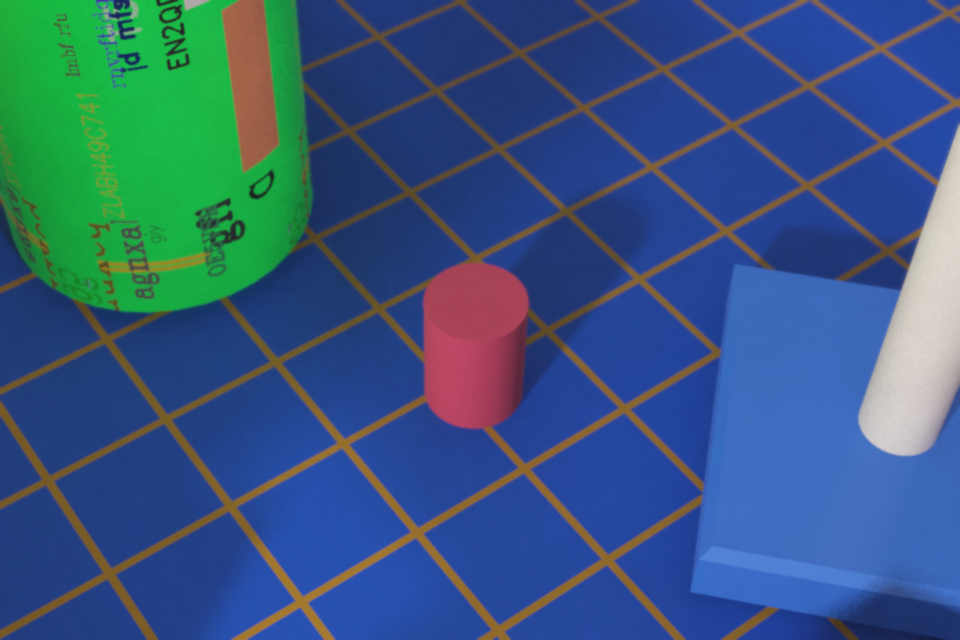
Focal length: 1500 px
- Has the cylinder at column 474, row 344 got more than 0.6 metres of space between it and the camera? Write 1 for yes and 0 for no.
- 0
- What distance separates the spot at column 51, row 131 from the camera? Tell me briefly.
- It's about 0.275 metres away.
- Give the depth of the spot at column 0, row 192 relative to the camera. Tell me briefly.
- Close to 0.309 metres.
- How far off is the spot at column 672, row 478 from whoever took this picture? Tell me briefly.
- The camera is 0.293 metres from the spot at column 672, row 478.
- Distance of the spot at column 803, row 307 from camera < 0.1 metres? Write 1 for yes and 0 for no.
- 0
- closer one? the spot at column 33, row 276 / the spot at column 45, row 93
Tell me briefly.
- The spot at column 45, row 93 is in front.
